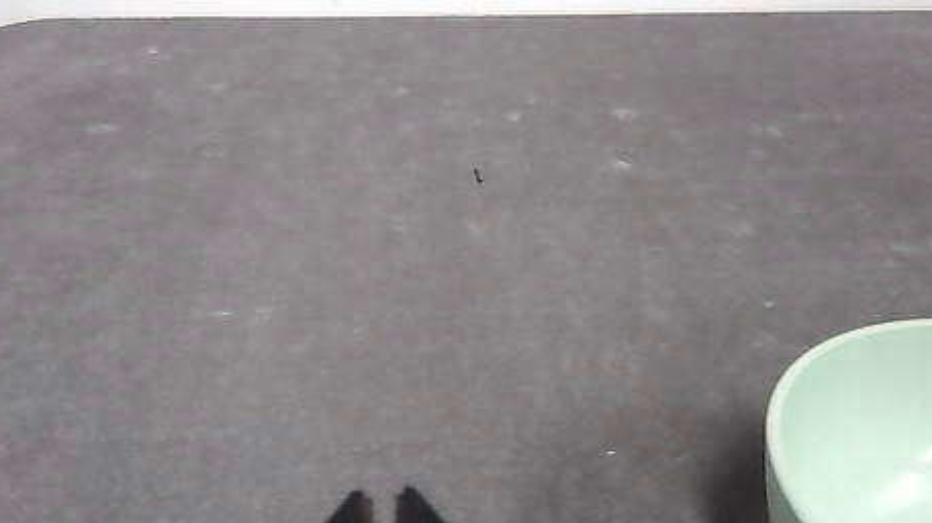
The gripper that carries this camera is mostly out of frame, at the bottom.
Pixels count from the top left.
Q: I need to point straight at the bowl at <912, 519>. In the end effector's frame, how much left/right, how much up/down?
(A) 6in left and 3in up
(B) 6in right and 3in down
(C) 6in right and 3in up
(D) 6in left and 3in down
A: B
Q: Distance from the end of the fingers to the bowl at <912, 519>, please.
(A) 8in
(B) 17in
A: A
